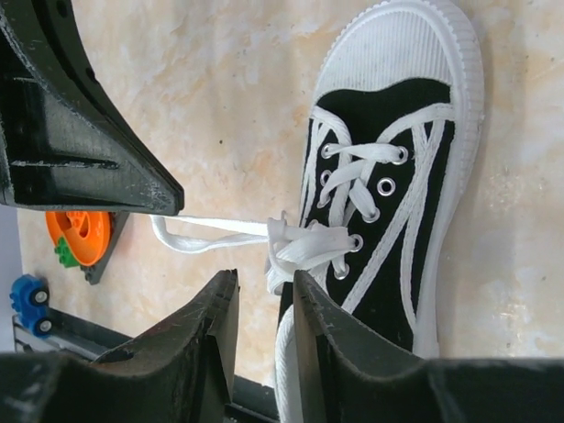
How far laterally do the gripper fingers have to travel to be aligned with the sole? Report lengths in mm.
right 87
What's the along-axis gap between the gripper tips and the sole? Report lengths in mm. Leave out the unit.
97
